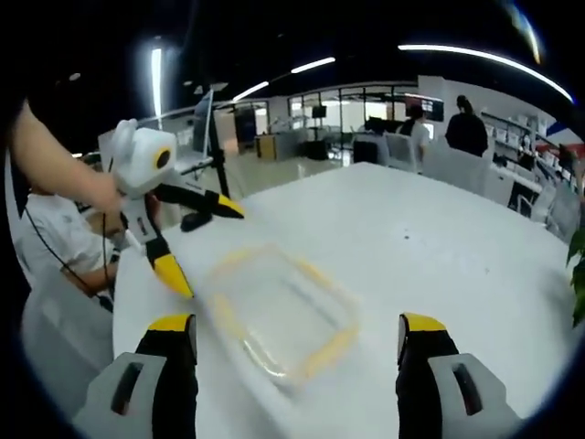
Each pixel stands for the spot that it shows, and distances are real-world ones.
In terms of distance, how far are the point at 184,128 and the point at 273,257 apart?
5717mm

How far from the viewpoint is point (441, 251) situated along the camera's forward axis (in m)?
0.320

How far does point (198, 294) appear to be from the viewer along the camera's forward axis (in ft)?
0.929

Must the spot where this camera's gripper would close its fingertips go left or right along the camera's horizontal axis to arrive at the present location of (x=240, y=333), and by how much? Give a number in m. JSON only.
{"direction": "left", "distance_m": 0.084}

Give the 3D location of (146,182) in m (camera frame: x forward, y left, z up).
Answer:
(0.162, 0.163, 0.046)

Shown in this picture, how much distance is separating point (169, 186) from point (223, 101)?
18.830ft

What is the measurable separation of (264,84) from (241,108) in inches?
37.99

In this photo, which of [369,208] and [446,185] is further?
[446,185]

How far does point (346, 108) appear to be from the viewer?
169.25 inches

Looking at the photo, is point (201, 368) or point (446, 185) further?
point (446, 185)

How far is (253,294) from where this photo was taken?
0.925 feet

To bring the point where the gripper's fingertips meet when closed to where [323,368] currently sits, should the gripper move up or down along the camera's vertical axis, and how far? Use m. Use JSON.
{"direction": "down", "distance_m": 0.107}

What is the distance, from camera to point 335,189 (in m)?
0.653

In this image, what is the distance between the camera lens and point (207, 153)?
0.577m

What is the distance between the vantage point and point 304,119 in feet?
15.209

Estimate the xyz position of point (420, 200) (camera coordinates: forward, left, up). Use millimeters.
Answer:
(540, -413, 80)

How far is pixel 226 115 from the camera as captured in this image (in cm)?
462.8

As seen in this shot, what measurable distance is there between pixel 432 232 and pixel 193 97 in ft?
19.253

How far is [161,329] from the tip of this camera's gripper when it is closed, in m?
0.098

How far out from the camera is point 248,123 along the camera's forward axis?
4.931 metres

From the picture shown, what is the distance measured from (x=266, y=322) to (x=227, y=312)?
2.47 inches

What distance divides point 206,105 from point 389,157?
1965 mm

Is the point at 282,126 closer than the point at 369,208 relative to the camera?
No

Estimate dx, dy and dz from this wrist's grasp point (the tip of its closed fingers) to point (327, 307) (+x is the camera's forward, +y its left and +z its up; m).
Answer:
(0.124, -0.034, -0.061)

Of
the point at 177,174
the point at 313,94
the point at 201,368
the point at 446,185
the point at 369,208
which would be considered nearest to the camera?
the point at 201,368

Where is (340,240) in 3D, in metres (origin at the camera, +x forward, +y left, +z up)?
(0.393, -0.093, -0.032)

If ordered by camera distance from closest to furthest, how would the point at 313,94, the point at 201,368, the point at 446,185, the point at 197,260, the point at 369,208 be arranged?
the point at 201,368, the point at 197,260, the point at 369,208, the point at 446,185, the point at 313,94
